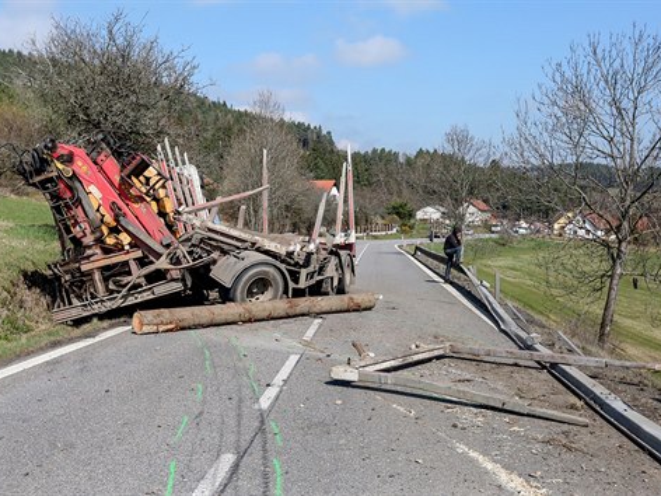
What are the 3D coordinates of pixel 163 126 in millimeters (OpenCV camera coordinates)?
(-4752, -3444, 19988)

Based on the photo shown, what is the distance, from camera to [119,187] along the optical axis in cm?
1166

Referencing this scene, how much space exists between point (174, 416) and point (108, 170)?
257 inches

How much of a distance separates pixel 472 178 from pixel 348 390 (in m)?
36.6

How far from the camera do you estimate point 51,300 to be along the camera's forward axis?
12.3 meters

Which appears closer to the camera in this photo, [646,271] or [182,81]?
[646,271]

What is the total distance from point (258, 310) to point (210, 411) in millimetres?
5113

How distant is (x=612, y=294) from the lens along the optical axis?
660 inches

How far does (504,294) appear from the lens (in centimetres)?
2578

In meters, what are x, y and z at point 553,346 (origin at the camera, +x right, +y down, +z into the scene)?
(3.54, 1.56, 10.92)

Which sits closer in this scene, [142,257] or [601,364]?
[601,364]

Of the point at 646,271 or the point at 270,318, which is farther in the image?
the point at 646,271

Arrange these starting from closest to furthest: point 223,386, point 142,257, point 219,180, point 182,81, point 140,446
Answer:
point 140,446, point 223,386, point 142,257, point 182,81, point 219,180

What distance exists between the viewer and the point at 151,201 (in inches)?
478

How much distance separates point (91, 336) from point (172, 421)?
4.32 metres

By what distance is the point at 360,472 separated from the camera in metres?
4.90

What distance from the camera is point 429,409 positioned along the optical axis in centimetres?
660

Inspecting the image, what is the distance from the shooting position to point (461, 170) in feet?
140

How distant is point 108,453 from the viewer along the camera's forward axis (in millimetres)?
5145

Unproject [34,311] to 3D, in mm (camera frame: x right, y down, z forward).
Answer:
(-4781, 1030, 11429)

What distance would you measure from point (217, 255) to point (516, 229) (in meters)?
10.1

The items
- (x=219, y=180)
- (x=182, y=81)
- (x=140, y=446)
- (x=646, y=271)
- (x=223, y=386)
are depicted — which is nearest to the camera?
(x=140, y=446)

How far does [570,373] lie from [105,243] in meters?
7.28
